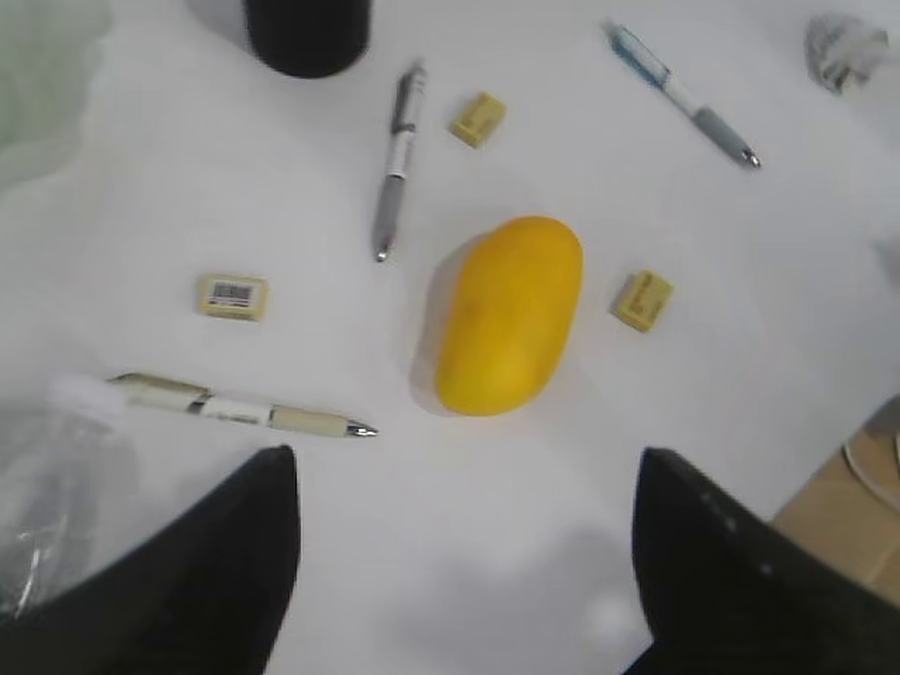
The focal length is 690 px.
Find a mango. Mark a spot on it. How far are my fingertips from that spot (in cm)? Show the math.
Where the fingertips would meet: at (466, 516), depth: about 12.0 cm
Mango: at (509, 314), depth: about 34.3 cm
Forward = object depth - fingertip depth = 34.3 - 12.0 = 22.3 cm
Right of the fingertips: about 2.7 cm
Down from the fingertips: about -3.4 cm
Total distance = sqrt(forward^2 + right^2 + down^2) = sqrt(22.3^2 + 2.7^2 + (-3.4)^2) = 22.7 cm
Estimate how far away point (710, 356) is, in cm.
40.5
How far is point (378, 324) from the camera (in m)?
0.384
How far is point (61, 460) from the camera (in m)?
0.338
